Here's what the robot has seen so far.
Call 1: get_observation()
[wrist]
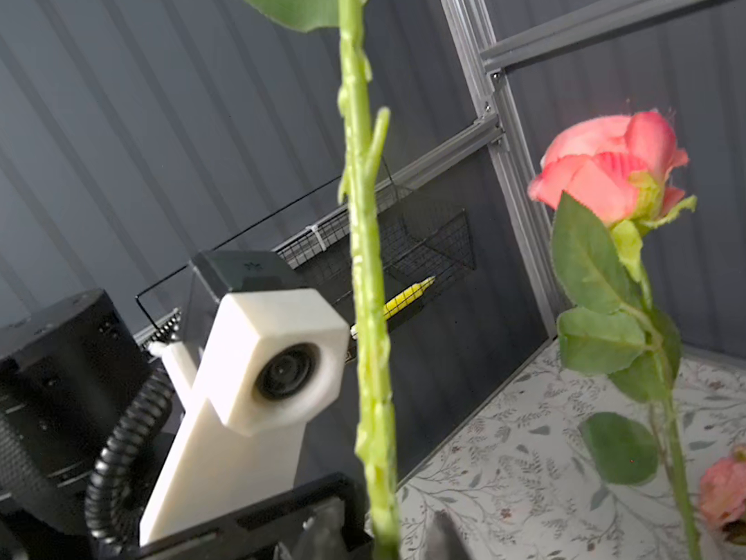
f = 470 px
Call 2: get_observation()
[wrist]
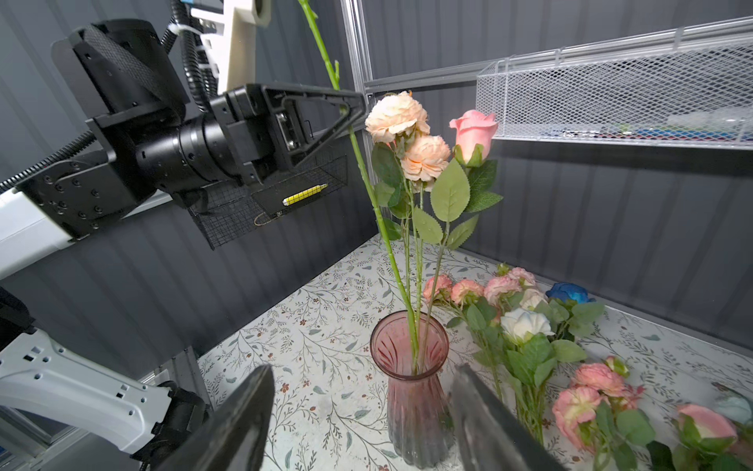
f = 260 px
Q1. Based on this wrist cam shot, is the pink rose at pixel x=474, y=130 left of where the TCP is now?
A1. No.

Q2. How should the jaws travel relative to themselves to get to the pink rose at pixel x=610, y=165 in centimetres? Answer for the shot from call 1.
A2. Approximately 12.0 cm right, 2.7 cm up and 17.4 cm forward.

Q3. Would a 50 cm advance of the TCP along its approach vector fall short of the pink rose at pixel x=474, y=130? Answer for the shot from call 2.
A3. No.

